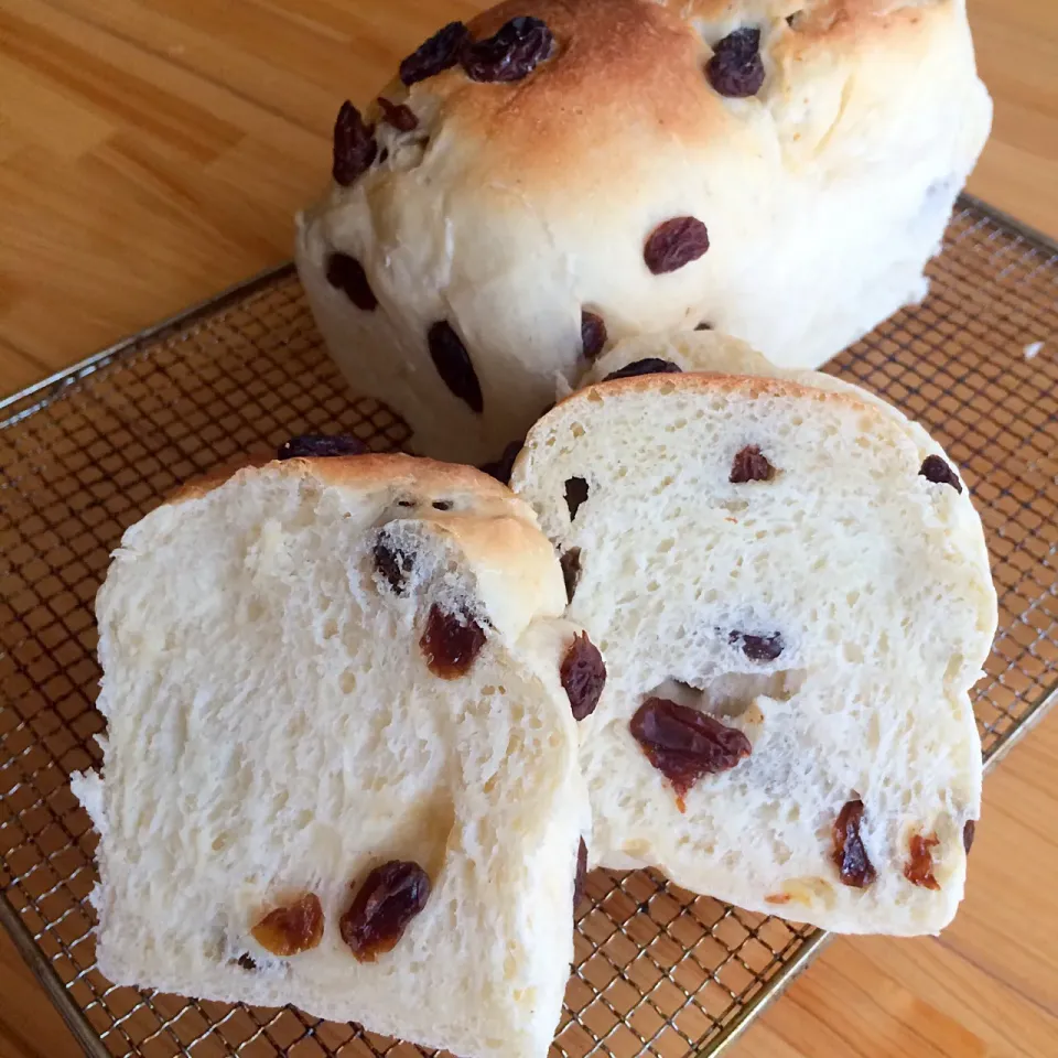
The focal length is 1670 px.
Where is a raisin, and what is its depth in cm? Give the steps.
Position in the image: (686, 742)
Opposite edges: (630, 721), (737, 762)
Size in the image = sqrt((737 - 630)**2 + (762 - 721)**2) = 115 px
Actual size ~ 2.0 cm
Distance from the camera = focal length * actual size / size in the image = 1670 * 2.0 / 115 = 29.0 cm
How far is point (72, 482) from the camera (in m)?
0.367
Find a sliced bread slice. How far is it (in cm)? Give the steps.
Position in the image: (772, 634)
Opposite edges: (661, 338), (877, 929)
Size in the image = sqrt((877 - 661)**2 + (929 - 338)**2) = 629 px
Actual size ~ 11.0 cm
Distance from the camera = focal length * actual size / size in the image = 1670 * 11.0 / 629 = 29.2 cm
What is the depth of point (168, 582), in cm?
28.9
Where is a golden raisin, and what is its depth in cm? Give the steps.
Position in the image: (291, 927)
Opposite edges: (259, 943), (322, 910)
Size in the image = sqrt((322 - 259)**2 + (943 - 910)**2) = 71 px
Actual size ~ 1.2 cm
Distance from the camera = focal length * actual size / size in the image = 1670 * 1.2 / 71 = 28.2 cm
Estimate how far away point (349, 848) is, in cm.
27.0
